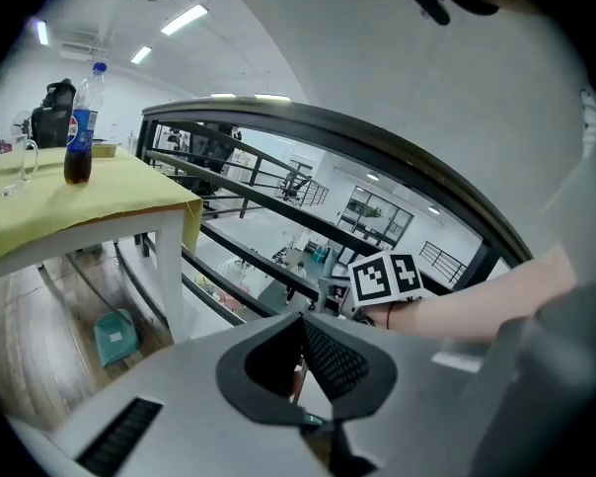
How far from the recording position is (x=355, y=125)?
240mm

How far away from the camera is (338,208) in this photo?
617.8 cm

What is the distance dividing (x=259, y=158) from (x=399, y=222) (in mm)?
6200

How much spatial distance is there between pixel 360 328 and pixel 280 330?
4.6cm

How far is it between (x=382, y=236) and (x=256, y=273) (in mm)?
5314

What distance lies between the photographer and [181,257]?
330 mm

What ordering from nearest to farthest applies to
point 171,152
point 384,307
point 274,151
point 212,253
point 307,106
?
point 384,307, point 307,106, point 171,152, point 212,253, point 274,151

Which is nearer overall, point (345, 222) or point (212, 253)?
point (212, 253)

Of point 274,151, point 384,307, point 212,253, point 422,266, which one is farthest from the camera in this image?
point 422,266

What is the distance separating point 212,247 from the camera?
1.34 meters

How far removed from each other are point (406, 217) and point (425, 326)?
22.969ft

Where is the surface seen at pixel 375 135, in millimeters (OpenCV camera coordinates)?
(148, -197, 234)

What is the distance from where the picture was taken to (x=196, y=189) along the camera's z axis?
1.45m

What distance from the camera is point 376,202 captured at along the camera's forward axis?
18.794ft

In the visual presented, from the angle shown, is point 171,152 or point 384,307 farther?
point 171,152

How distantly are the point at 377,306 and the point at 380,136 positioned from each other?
300 mm

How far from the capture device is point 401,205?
5.42 metres

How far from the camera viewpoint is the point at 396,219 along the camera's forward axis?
5.62 meters

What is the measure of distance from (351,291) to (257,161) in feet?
6.02

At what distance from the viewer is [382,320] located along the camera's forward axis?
187mm

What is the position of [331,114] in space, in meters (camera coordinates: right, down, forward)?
(0.067, -0.253, 0.248)

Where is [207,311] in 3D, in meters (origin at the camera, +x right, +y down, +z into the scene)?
(-0.503, 0.408, 0.707)
